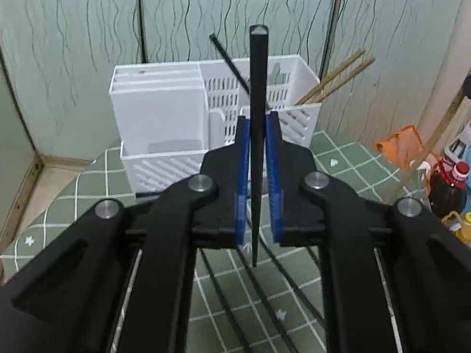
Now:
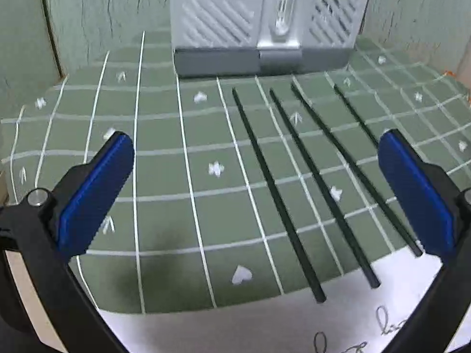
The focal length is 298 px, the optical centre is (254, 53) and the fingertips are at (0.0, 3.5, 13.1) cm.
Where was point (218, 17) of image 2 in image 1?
[168, 169]
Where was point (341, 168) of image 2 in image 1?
[286, 293]
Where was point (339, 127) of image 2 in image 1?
[284, 254]
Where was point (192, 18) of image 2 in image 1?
[145, 172]
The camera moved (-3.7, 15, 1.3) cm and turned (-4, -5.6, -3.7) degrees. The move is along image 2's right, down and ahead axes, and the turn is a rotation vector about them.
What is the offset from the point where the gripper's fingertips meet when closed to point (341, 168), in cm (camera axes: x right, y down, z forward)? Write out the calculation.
Same point in image 1: (286, 293)
Lens distortion: too large to triangulate
Depth ~ 26.2 cm
Right of the camera ~ 8.3 cm
Down from the camera ~ 11.0 cm
From the fingertips = (right, down, depth) - fingertips = (8.3, 11.0, 26.2) - (0.0, 3.5, 13.1) = (8.3, 7.5, 13.1) cm
Would the fingertips close on that exact spot? no
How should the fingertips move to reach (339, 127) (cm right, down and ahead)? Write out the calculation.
Same point in image 1: (284, 254)
Lens distortion: too large to triangulate
Depth ~ 31.0 cm
Right of the camera ~ 9.3 cm
Down from the camera ~ 8.1 cm
From the fingertips = (right, down, depth) - fingertips = (9.3, 8.1, 31.0) - (0.0, 3.5, 13.1) = (9.3, 4.6, 17.9) cm
Would the fingertips close on that exact spot? no
